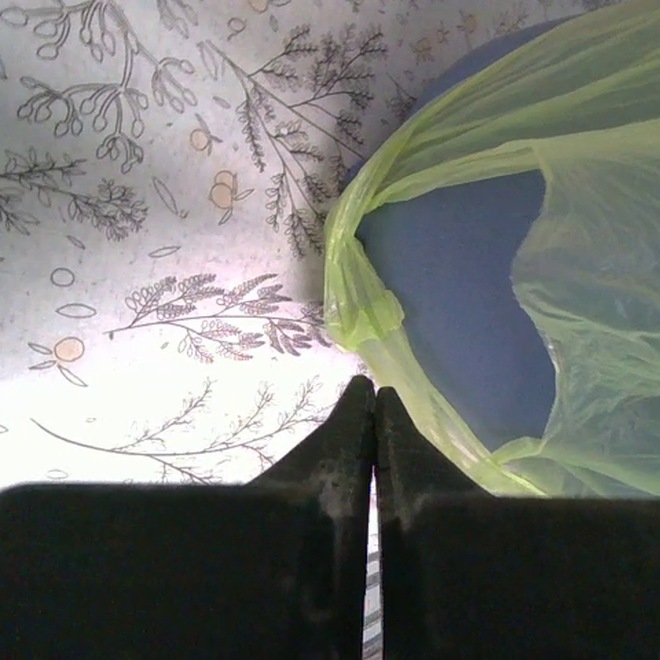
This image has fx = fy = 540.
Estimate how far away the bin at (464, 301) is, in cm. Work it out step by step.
Physical size ≈ 9.1 cm
Edges: (446, 188), (499, 446)
Size in pixels = sqrt((499 - 446)^2 + (446 - 188)^2) = 263 px
Depth = focal length * physical size / size in pixels = 540 * 9.1 / 263 = 18.7 cm
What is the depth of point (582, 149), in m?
0.134
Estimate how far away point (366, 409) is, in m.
0.120
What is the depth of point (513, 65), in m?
0.174
